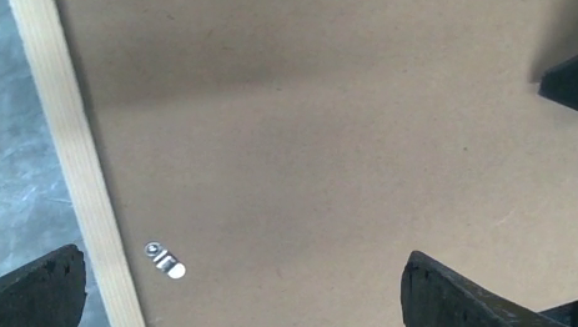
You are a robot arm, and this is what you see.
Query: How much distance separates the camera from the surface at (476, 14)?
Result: 25.8 cm
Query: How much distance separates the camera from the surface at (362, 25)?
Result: 24.3 cm
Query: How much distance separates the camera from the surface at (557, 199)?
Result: 31.3 cm
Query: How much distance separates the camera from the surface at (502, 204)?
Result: 30.3 cm
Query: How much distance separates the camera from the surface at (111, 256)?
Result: 23.6 cm
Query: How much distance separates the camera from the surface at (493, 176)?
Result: 29.5 cm
